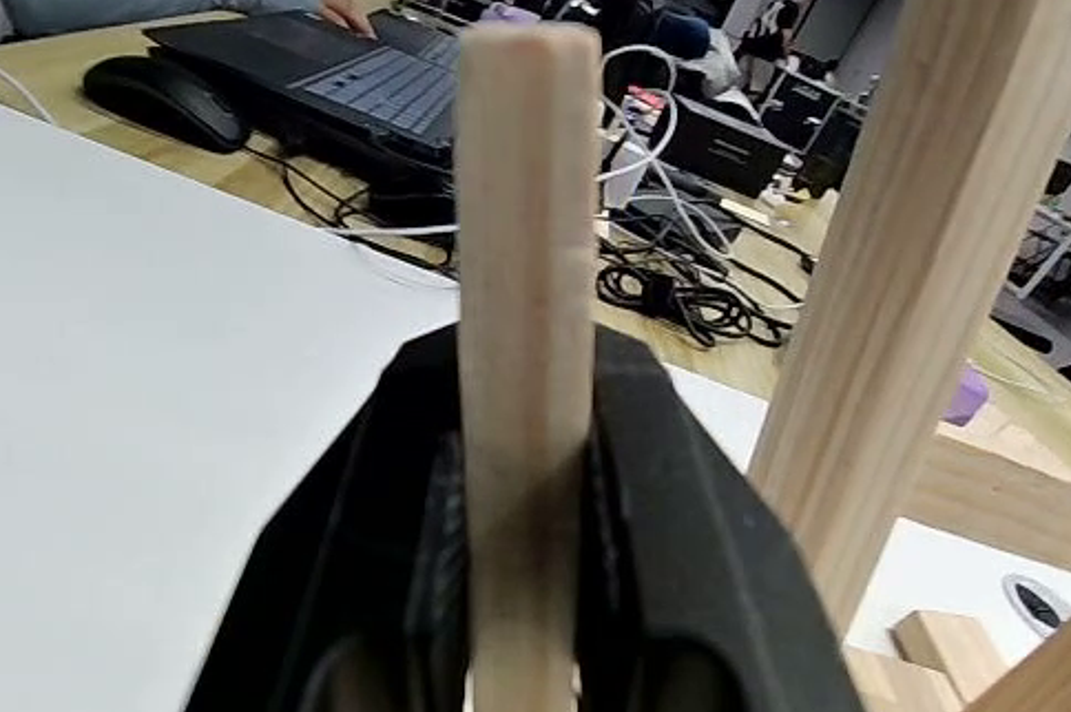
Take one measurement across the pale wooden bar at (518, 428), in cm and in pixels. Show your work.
Actual span ≈ 1.2 cm
Endpoints: (463, 427), (587, 430)
Span in the image = √((587 - 463)² + (430 - 427)²) = 124 px
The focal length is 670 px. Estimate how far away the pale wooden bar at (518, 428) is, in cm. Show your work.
Distance = focal length × actual span / span in the image = 670 × 1.2 / 124 = 6.5 cm
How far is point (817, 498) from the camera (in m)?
0.140
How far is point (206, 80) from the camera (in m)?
0.533
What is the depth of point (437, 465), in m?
0.066
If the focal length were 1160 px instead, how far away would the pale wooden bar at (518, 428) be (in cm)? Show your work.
Distance = focal length × actual span / span in the image = 1160 × 1.2 / 124 = 11.2 cm
